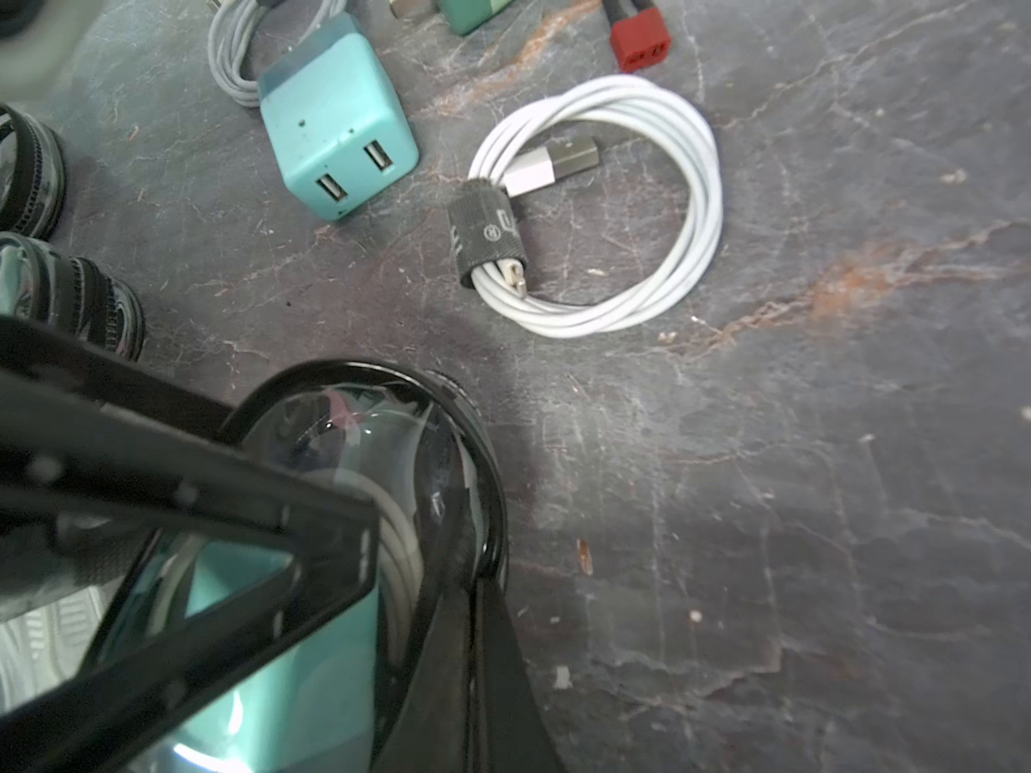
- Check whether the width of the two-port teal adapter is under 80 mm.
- yes
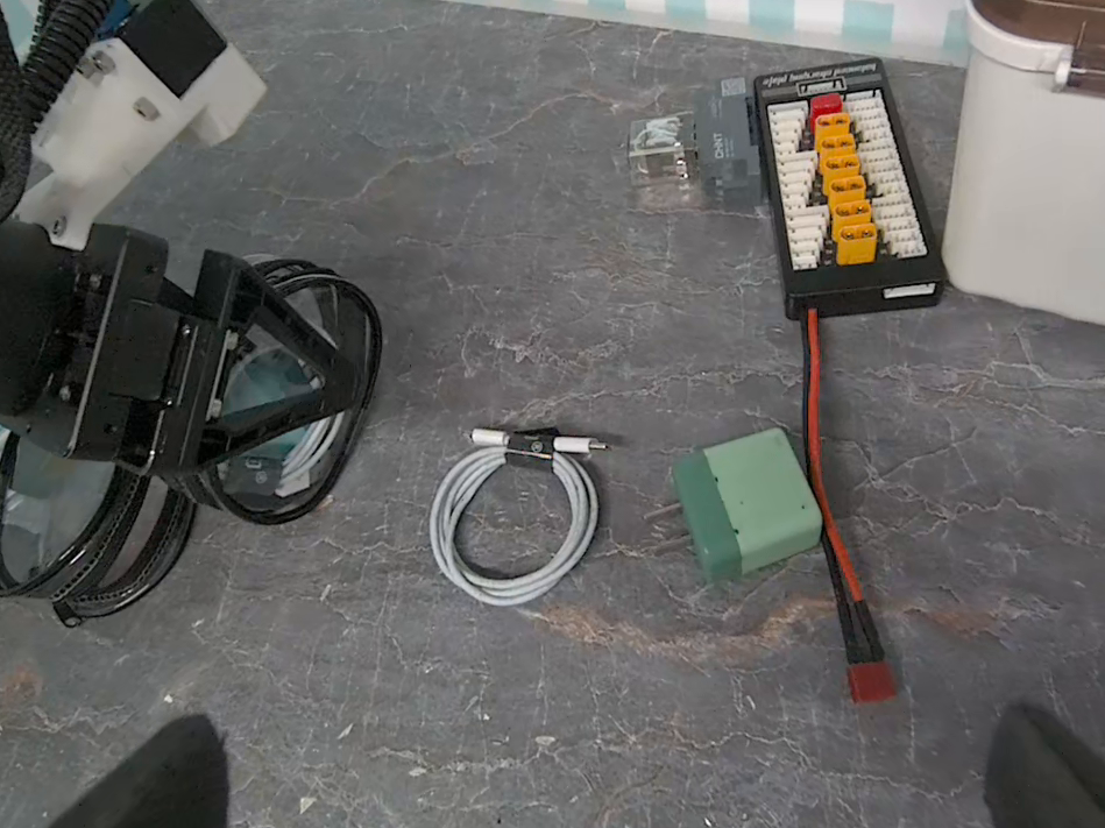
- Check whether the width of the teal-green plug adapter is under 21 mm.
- no
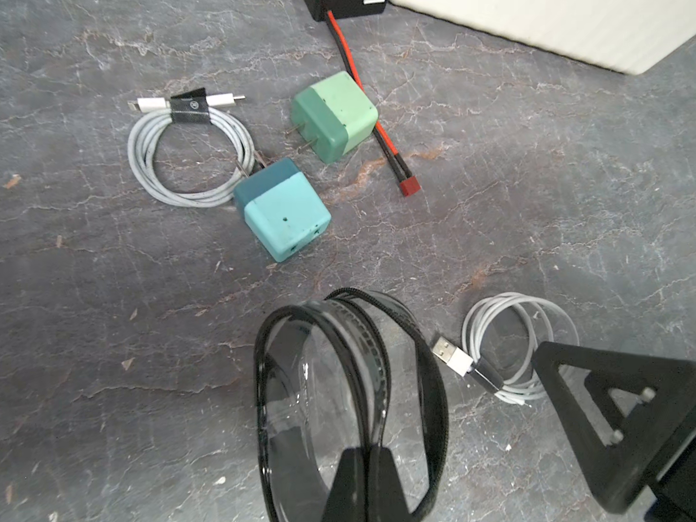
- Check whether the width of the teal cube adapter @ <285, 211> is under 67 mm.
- yes
